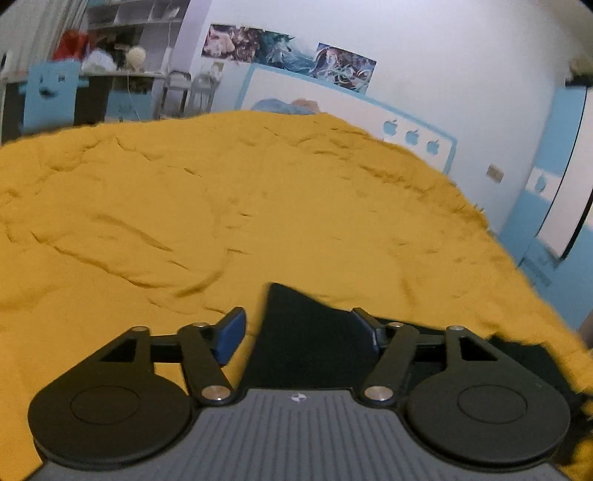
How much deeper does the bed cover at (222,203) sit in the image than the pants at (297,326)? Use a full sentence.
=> Compared with the pants at (297,326), the bed cover at (222,203) is farther from the lens by 0.194 m.
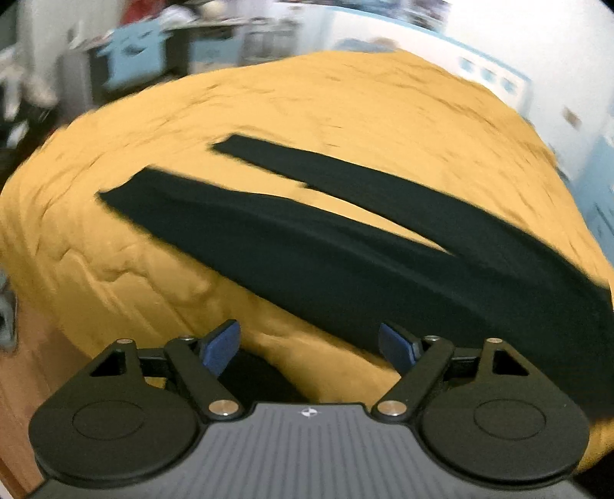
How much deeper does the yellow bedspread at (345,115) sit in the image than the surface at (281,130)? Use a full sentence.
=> Compared with the surface at (281,130), the yellow bedspread at (345,115) is farther from the lens by 0.146 m.
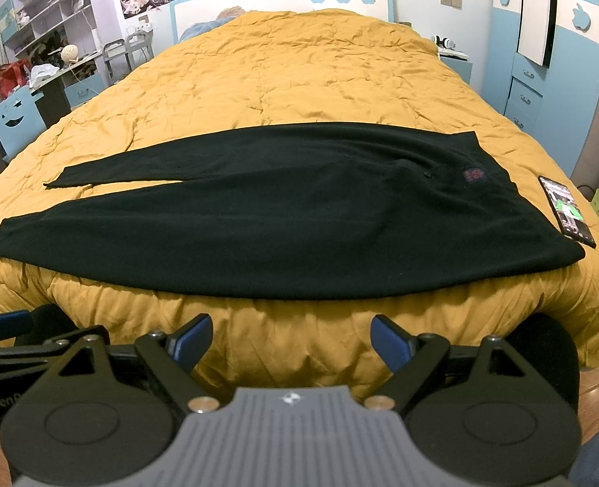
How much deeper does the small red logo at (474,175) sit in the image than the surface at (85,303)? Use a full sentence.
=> Compared with the surface at (85,303), the small red logo at (474,175) is farther from the lens by 0.070 m.
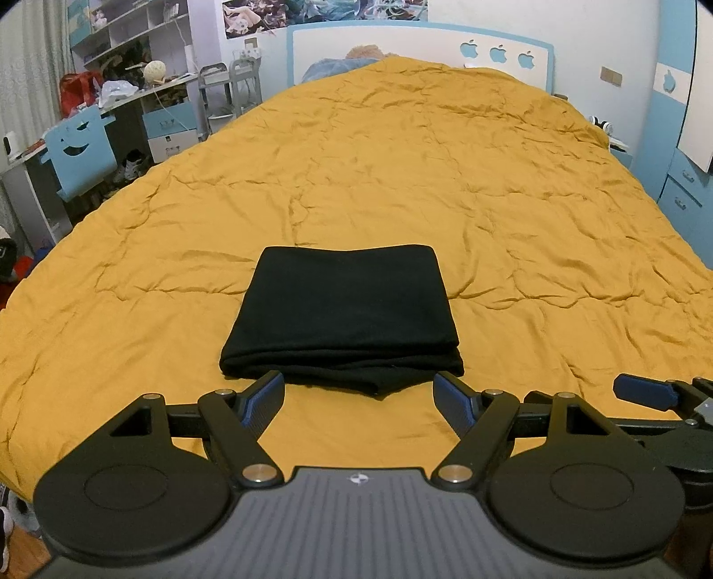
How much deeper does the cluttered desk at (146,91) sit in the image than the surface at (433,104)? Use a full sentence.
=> Compared with the surface at (433,104), the cluttered desk at (146,91) is farther from the lens by 0.248 m.
